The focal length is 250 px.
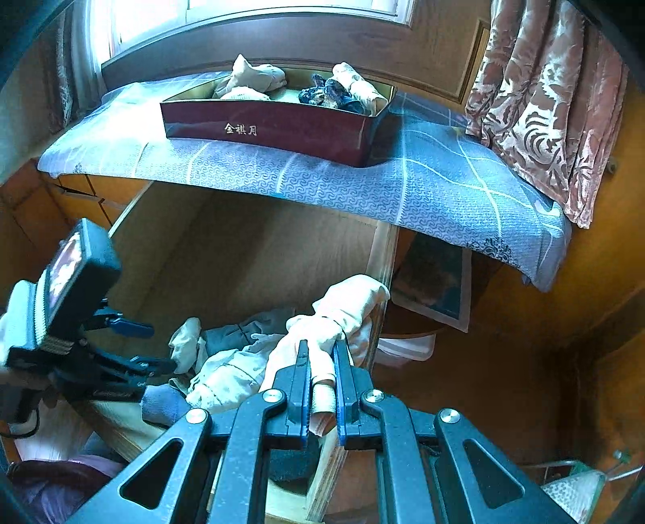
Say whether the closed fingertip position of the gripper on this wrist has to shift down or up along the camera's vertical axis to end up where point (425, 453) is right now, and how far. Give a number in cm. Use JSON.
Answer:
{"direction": "down", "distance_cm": 2.1}

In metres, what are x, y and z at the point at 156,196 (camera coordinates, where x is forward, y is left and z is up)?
(0.275, 0.227, 0.112)

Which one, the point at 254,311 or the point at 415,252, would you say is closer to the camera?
the point at 254,311

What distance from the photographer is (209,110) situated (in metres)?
0.207

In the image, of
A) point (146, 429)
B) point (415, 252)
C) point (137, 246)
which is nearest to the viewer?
point (146, 429)

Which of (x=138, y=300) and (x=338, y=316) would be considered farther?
(x=138, y=300)

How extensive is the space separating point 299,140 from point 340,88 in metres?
0.154

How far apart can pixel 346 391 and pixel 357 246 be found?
13.20 inches

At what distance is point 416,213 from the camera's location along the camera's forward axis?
204mm

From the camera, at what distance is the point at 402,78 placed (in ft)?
1.275

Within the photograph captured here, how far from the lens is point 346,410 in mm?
73

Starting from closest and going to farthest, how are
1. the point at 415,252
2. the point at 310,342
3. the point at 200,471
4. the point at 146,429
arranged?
the point at 200,471 < the point at 310,342 < the point at 146,429 < the point at 415,252

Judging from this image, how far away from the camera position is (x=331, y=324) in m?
0.124

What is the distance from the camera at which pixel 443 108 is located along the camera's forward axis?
403mm

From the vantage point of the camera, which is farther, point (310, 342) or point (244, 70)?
point (244, 70)

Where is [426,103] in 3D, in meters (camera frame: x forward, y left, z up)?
(0.403, -0.229, 0.374)

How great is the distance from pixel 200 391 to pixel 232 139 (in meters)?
0.268

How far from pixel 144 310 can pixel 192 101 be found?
28.6 centimetres

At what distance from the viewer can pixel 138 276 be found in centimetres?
27.7

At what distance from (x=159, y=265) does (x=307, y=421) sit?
0.350 metres

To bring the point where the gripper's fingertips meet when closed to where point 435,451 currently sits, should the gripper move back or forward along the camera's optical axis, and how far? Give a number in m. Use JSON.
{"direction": "back", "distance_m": 0.071}

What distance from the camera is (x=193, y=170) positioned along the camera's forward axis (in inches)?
8.31

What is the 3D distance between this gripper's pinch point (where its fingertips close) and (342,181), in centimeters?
14.6

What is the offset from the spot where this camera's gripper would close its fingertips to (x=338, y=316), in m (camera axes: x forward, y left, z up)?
(0.001, -0.009, 0.016)

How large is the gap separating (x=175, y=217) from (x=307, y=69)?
0.371 m

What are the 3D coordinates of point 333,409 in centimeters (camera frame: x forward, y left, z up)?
(8.6, -0.5, -5.1)

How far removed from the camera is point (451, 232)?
200 mm
